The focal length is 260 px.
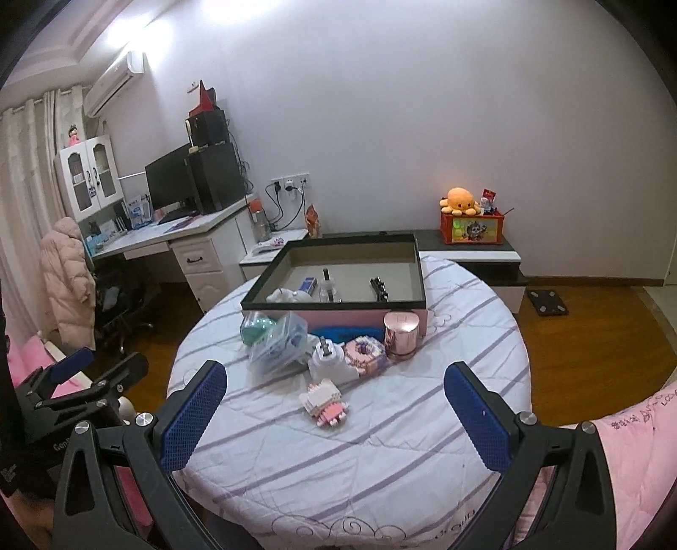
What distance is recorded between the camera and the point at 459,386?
0.092m

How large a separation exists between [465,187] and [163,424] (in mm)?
1553

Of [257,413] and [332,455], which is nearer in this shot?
[332,455]

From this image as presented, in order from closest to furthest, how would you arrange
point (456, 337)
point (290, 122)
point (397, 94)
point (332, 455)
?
point (332, 455) → point (456, 337) → point (397, 94) → point (290, 122)

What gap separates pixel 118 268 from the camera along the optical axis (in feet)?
4.892

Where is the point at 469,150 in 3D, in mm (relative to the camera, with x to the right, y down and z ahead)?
(738, -755, 1123)

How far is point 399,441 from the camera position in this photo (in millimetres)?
229

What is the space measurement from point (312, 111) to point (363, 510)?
1.562m

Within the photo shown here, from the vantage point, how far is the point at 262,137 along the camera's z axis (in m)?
1.319

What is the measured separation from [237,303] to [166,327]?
1.678 m

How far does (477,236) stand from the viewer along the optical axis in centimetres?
117.6

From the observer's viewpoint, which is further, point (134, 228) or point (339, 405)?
point (134, 228)

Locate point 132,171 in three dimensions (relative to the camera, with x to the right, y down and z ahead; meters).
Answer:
(-1.749, -1.035, 1.596)

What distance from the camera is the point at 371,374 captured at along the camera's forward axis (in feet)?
1.032

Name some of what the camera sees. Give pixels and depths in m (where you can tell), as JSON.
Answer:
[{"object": "orange plush", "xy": [459, 201], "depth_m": 1.120}, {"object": "white bottle", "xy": [328, 360], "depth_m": 0.287}, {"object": "rose-gold cup", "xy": [402, 334], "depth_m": 0.303}, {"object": "clear plastic box", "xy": [277, 345]}, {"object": "pink block donut", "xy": [364, 353], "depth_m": 0.326}]

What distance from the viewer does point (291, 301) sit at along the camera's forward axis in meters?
0.395

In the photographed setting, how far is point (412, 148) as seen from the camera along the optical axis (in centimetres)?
120.4

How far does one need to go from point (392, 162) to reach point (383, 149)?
92mm
